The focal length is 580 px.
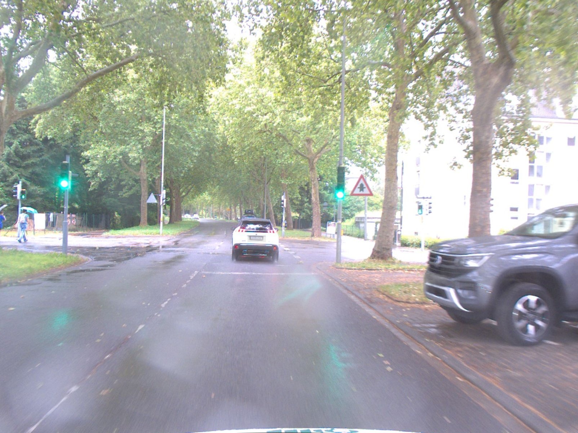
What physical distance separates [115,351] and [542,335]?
205 inches

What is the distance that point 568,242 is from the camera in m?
7.48

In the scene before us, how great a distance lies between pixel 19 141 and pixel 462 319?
48746 millimetres

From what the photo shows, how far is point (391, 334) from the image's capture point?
7998mm

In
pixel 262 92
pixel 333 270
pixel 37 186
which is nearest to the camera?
pixel 333 270

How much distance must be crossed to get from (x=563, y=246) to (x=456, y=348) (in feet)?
6.31

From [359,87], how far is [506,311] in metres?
20.9

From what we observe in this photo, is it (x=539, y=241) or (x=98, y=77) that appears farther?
(x=98, y=77)

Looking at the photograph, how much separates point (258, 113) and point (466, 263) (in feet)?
103

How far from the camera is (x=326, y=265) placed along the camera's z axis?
66.9 ft

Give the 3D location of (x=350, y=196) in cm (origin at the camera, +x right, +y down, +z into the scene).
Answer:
(211, -64, 2014)

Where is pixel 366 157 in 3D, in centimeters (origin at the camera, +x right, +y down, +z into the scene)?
(502, -365, 3797)

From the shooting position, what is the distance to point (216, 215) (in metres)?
21.1

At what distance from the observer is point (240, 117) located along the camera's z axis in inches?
1638

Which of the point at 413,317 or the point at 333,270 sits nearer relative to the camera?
the point at 413,317

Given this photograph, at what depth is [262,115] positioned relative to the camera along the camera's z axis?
126ft

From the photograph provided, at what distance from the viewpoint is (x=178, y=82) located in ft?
83.1

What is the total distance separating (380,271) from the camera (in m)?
17.9

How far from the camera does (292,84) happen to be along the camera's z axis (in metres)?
25.5

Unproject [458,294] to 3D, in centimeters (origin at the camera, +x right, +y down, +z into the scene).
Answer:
(221, 96, 762)

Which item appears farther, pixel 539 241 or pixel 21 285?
pixel 21 285

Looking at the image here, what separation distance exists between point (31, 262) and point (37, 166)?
41178 millimetres

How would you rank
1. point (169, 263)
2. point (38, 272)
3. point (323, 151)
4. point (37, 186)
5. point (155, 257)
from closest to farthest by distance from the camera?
point (38, 272)
point (169, 263)
point (155, 257)
point (323, 151)
point (37, 186)
